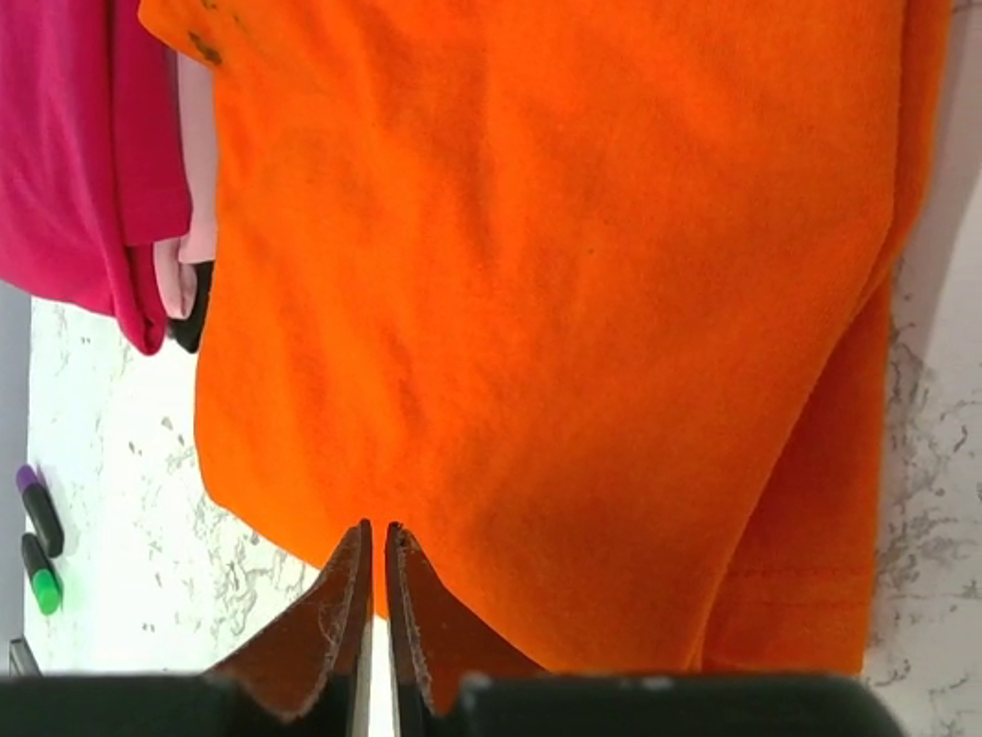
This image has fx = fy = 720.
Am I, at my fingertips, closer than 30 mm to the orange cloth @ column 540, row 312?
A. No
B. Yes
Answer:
A
